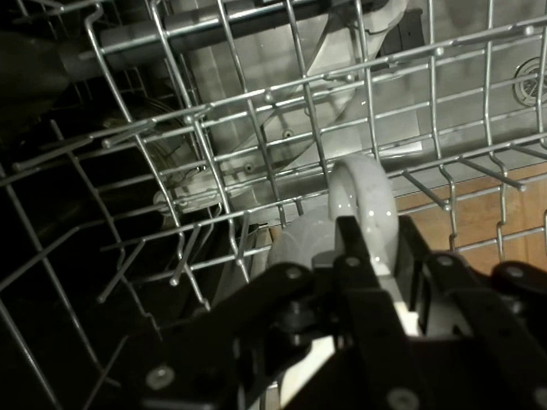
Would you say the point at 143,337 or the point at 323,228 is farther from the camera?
the point at 143,337

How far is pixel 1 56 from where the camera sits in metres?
0.241

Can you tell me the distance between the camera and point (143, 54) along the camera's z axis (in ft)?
0.910

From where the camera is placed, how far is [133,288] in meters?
0.336

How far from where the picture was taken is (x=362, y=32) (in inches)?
10.68

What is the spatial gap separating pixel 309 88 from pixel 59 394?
0.264m

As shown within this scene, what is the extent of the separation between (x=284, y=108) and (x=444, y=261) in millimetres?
222

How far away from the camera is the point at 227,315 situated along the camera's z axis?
103 mm

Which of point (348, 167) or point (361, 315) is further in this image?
point (348, 167)

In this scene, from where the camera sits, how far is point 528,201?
0.910 meters

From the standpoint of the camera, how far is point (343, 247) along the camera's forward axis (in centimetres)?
14.5

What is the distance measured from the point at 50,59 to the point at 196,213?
5.98 inches

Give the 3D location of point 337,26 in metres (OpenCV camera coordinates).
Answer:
(0.048, -0.132, 0.307)

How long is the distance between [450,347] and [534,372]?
0.021 metres

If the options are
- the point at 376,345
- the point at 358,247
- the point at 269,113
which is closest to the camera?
the point at 376,345

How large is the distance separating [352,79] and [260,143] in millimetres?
82

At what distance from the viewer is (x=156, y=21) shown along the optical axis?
0.262 metres

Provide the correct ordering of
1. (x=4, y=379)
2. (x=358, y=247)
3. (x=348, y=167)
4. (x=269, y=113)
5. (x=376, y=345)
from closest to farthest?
(x=376, y=345) → (x=358, y=247) → (x=348, y=167) → (x=4, y=379) → (x=269, y=113)

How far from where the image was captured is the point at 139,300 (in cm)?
34.9

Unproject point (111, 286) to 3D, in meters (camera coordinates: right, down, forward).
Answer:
(-0.102, 0.052, 0.272)

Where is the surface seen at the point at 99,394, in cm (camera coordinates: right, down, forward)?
(-12.6, 13.8, 31.4)

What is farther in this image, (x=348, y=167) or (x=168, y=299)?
(x=168, y=299)

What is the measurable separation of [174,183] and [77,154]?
0.072m
